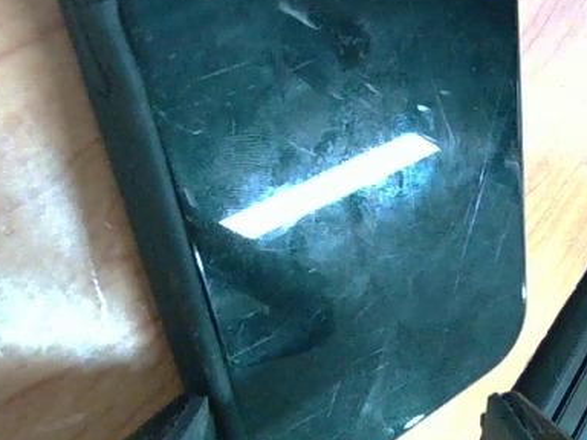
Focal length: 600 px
### The spot at pixel (263, 112) — depth? (Unit: inches)
From the lens, the spot at pixel (263, 112) is about 4.0 inches away.

### How far back from the lens is the spot at pixel (48, 391)? (Unit: inches)
The distance from the camera to the spot at pixel (48, 391) is 3.4 inches.

### Give me the depth of the spot at pixel (272, 378). (Unit: inches)
Looking through the camera, the spot at pixel (272, 378) is about 3.8 inches away.

### I'd like the distance from the camera to the spot at pixel (470, 313). (Unit: inches)
The picture puts the spot at pixel (470, 313) at a depth of 4.9 inches.

### From the camera's viewpoint, is the spot at pixel (532, 304) closer in than the spot at pixel (16, 411)? True or false?
False.

### Using depth, how far is the spot at pixel (48, 391) from the spot at pixel (263, 112)? (Unit: inches)
Taking depth into account, the spot at pixel (48, 391) and the spot at pixel (263, 112) are 2.1 inches apart.

### Under 6 inches from the camera, the spot at pixel (450, 104)? True or false?
True.

